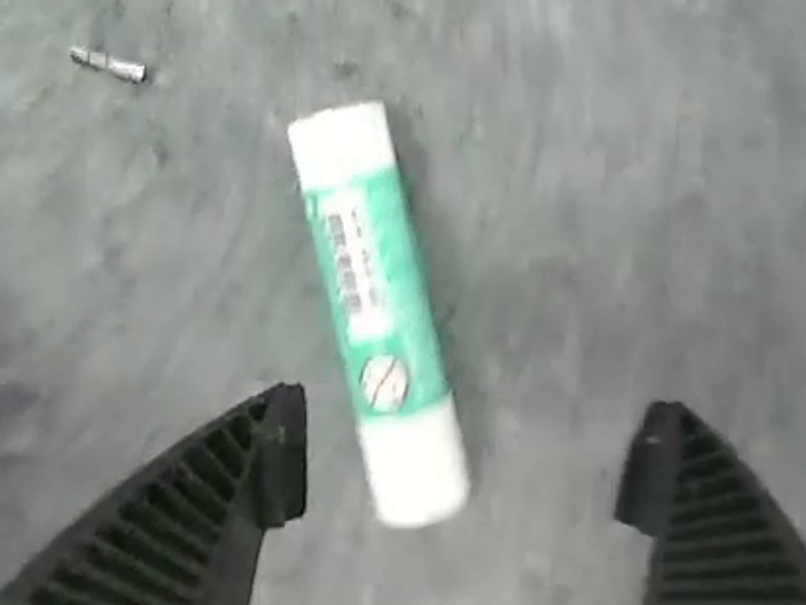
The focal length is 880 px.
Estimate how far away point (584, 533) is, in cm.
20.5
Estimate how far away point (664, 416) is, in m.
0.122
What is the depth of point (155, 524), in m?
0.102
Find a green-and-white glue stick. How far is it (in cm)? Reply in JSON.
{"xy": [377, 311], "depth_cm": 18.9}
